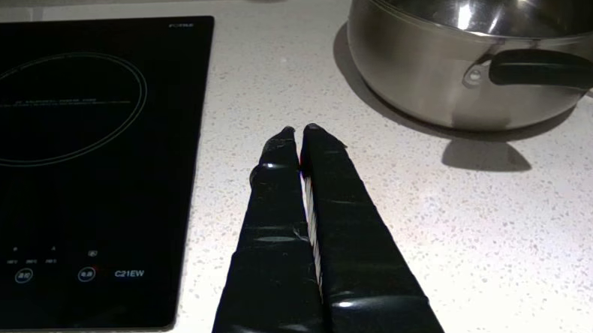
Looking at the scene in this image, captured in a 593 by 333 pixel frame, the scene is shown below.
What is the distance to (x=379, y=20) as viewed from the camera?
426 millimetres

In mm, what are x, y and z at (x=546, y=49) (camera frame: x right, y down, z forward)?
(176, -83, 352)

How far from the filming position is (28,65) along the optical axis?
52.9 cm

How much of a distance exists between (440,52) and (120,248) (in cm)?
29.7

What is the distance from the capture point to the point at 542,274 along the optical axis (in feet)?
1.17

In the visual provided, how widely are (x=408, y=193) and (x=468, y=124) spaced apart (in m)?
0.09

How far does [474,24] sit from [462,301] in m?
0.34

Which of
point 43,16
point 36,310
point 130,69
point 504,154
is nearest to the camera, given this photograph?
point 36,310

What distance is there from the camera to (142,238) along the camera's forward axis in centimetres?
36.9

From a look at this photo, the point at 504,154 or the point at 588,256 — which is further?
the point at 504,154

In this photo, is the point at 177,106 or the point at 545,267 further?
the point at 177,106

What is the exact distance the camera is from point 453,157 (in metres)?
0.44

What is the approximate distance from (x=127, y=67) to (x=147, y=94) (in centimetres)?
5.8

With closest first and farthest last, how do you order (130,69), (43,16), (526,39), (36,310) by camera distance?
(36,310) < (526,39) < (130,69) < (43,16)

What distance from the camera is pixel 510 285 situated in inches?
13.82

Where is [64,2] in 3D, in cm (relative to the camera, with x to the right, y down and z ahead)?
(-31.1, -21.9, 62.7)

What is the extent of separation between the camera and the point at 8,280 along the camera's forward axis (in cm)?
33.9

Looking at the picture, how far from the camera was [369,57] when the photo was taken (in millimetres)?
461

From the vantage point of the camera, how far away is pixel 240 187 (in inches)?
16.08

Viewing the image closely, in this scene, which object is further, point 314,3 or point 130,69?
point 314,3

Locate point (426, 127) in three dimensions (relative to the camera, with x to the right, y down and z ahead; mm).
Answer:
(124, -37, 470)

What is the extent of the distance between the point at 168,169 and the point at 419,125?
24.0cm

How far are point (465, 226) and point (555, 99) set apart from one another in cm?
14.0
